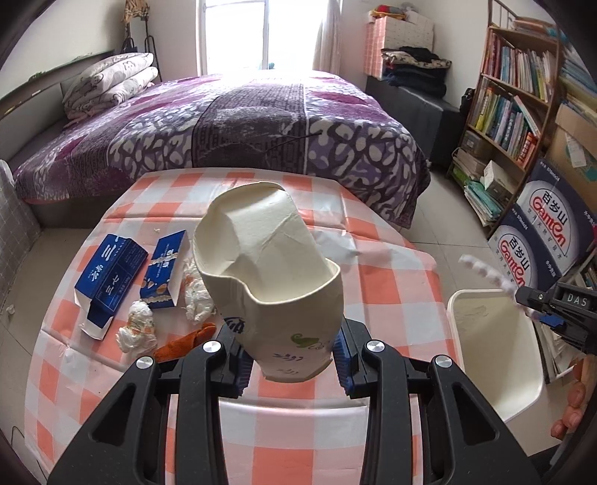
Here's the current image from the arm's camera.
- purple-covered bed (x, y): (x=231, y=123)
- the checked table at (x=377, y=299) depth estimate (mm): 269
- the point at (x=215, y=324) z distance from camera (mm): 236
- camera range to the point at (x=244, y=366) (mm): 77
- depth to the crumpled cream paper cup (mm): 66
